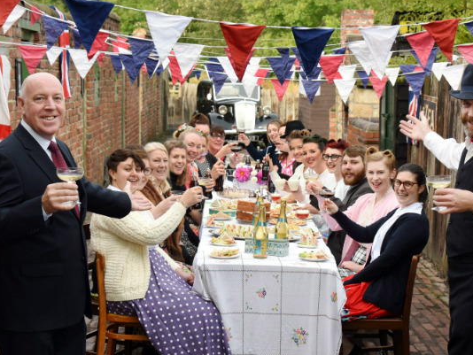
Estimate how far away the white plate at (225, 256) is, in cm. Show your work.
Opposite edges: (210, 256), (238, 256)
True size ≈ 19.8 cm
Size in pixels = 238 - 210 = 28 px
Focal length ≈ 750 px
Depth = focal length · true size / size in pixels = 750 · 19.8 / 28 = 530.4 cm
